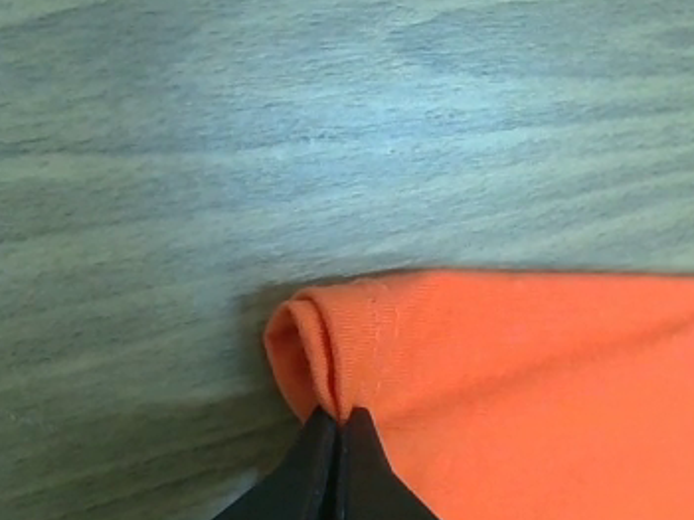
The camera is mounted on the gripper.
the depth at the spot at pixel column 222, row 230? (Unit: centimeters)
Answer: 14.5 cm
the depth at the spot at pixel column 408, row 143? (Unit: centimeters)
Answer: 15.9 cm
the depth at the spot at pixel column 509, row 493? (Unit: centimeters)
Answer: 17.7 cm
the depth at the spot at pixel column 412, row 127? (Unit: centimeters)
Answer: 15.9 cm
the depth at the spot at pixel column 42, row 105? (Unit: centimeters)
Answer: 13.0 cm
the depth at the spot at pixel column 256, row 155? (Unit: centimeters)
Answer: 14.6 cm
